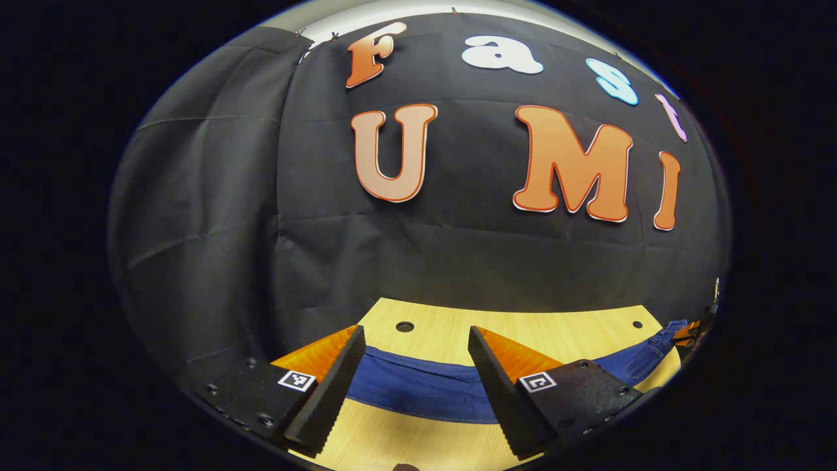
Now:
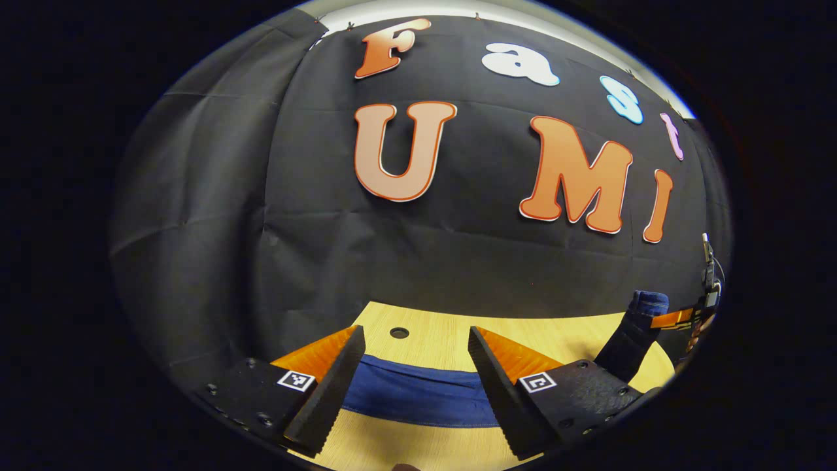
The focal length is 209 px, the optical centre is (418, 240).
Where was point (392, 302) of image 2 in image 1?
[400, 298]
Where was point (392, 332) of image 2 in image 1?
[398, 326]
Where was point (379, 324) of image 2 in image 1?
[387, 319]
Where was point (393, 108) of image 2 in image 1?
[382, 114]
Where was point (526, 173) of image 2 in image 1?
[517, 164]
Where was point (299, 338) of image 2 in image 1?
[316, 334]
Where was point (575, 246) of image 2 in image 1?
[578, 237]
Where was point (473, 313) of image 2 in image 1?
[479, 308]
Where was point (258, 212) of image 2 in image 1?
[272, 220]
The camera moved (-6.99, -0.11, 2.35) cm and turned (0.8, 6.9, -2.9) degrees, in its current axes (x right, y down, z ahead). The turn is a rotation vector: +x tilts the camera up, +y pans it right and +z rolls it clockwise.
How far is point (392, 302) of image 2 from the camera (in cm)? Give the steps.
In image 1: (400, 298)
Lens distortion: too large to triangulate
Estimated depth ≈ 69.1 cm
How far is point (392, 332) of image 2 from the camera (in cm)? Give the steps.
In image 1: (398, 326)
Lens distortion: too large to triangulate
Estimated depth ≈ 55.0 cm
